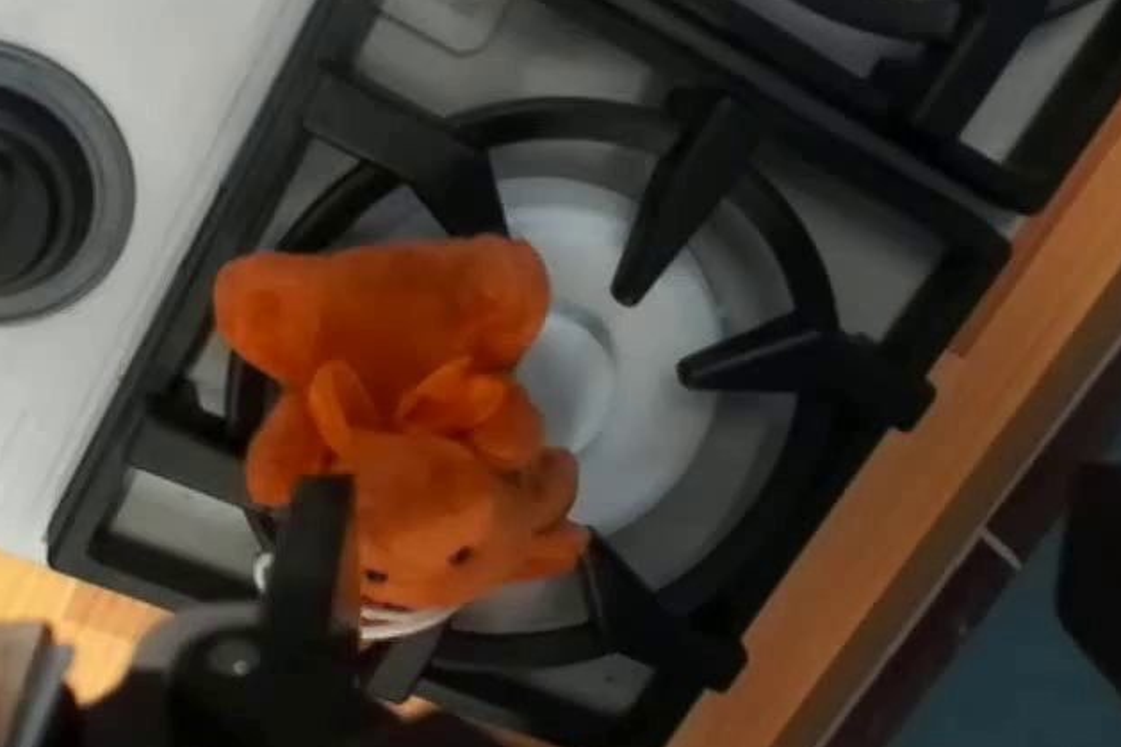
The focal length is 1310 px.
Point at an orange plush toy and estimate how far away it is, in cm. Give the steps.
Position in the image: (432, 446)
Edges: (373, 247), (429, 619)
Span in pixels = sqrt((429 - 373)^2 + (619 - 247)^2) = 376 px
Real span: about 5.9 cm
Depth = focal length * real span / span in pixels = 1310 * 5.9 / 376 = 20.6 cm
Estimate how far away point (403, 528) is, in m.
0.187
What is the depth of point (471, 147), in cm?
20.9
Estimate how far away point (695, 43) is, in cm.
21.5
